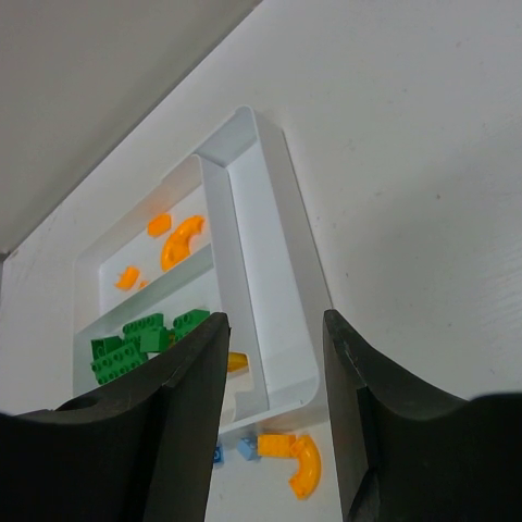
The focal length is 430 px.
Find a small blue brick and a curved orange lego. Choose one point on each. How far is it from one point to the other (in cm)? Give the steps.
Small blue brick: at (248, 445), depth ~ 33.8 cm
Curved orange lego: at (303, 483), depth ~ 31.0 cm
Gap across the image ~ 4.6 cm
Depth gap = 33.8 - 31.0 = 2.8 cm
Straight-line distance = sqrt(gap across the image**2 + depth gap**2) = sqrt(4.6**2 + 2.8**2) = 5.4 cm
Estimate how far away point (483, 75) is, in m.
0.294
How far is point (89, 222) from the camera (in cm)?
63.6
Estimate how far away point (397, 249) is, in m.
0.308
